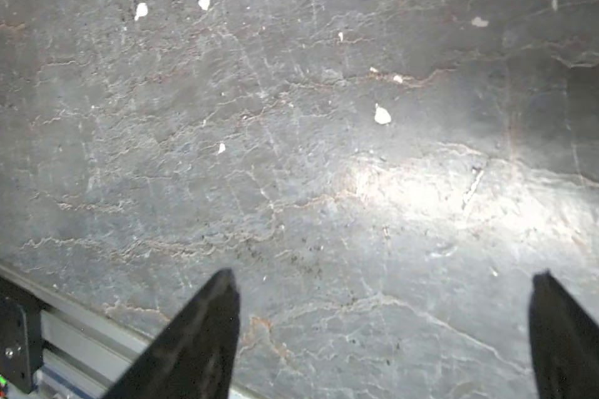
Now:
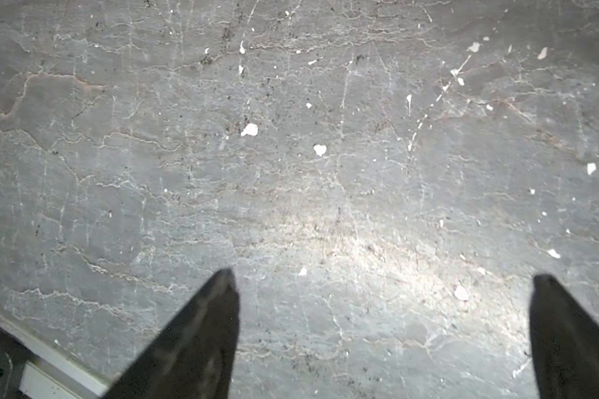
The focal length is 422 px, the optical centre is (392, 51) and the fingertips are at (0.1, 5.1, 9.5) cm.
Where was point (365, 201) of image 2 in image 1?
[259, 44]
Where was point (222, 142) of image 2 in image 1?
[122, 35]
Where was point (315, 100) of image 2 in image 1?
out of view
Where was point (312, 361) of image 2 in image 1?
[253, 245]
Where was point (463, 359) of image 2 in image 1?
[402, 198]
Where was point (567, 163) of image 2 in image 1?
out of view
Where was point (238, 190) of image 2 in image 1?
[147, 81]
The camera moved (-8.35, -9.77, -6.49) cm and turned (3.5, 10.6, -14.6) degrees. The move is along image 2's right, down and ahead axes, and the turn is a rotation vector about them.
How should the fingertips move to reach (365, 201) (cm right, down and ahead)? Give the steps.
Same point in image 1: (259, 44)
Lens distortion: small
Corrected for the turn = (259, 44) rotated by (-3.5, -10.6, 14.6) degrees = (171, 24)
Disparity in x = 171 − 365 = -194 px
Pixels from centre = 171 − 392 = -221 px
Depth = (focal length × move right − pixels from centre × move ahead) ÷ disparity = (422 × (-8.35) − (-221) × (-6.49)) ÷ (-194) = (-3523.7 − 1434.29) ÷ (-194) = -4957.99 ÷ (-194) = 25.6 cm
Right of the camera ≈ -1.6 cm
Down from the camera ≈ 8.5 cm
Offset = (right, down, depth) − fingertips = (-1.6, 8.5, 25.6) − (0.1, 5.1, 9.5) = (-1.7, 3.4, 16.1) cm
Is that point where the fingertips would close? no
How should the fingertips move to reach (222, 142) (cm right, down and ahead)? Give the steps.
Same point in image 1: (122, 35)
Lens distortion: small
Corrected for the turn = (122, 35) rotated by (-3.5, -10.6, 14.6) degrees = (11, -28)
Disparity in x = 11 − 222 = -211 px
Pixels from centre = 11 − 392 = -381 px
Depth = (focal length × move right − pixels from centre × move ahead) ÷ disparity = (422 × (-8.35) − (-381) × (-6.49)) ÷ (-211) = (-3523.7 − 2472.69) ÷ (-211) = -5996.39 ÷ (-211) = 28.4 cm
Right of the camera ≈ -11.4 cm
Down from the camera ≈ 5.7 cm
Offset = (right, down, depth) − fingertips = (-11.4, 5.7, 28.4) − (0.1, 5.1, 9.5) = (-11.5, 0.6, 18.9) cm
Is that point where the fingertips would close? no
